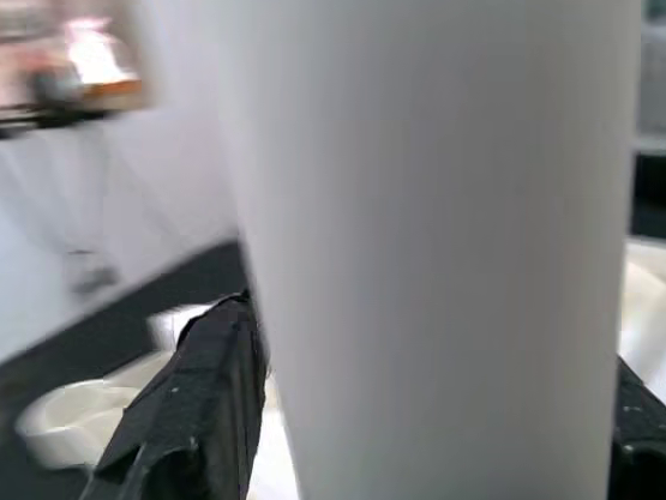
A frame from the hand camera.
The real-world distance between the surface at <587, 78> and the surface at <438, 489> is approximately 47 millimeters.
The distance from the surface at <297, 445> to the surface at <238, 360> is 17 millimeters.
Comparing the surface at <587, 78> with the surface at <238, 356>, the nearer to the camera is the surface at <587, 78>.
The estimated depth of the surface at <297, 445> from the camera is 61 millimeters.
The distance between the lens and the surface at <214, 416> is 63 millimeters.
